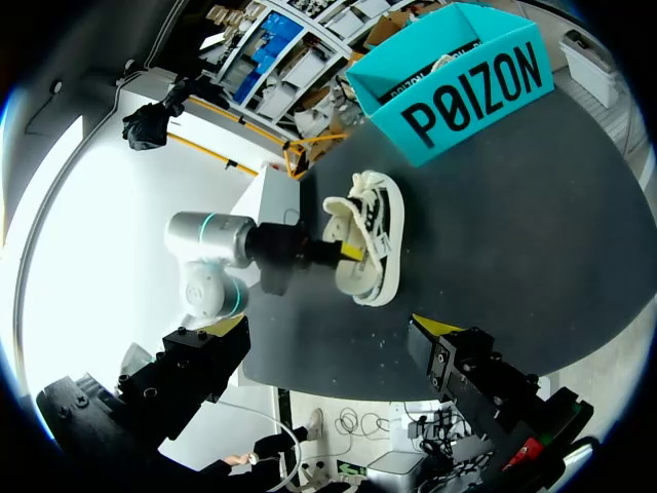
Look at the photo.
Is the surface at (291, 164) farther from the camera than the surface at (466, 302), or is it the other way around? The surface at (291, 164)
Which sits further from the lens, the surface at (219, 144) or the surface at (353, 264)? The surface at (219, 144)
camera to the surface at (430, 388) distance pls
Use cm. Approximately 24.5 centimetres
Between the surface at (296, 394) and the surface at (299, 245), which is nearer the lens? The surface at (299, 245)
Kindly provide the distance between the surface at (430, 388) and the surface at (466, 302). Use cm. Approximately 14.1 centimetres
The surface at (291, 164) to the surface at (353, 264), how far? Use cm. Approximately 226.7 centimetres
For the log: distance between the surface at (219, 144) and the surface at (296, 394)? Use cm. Approximately 257.3 centimetres
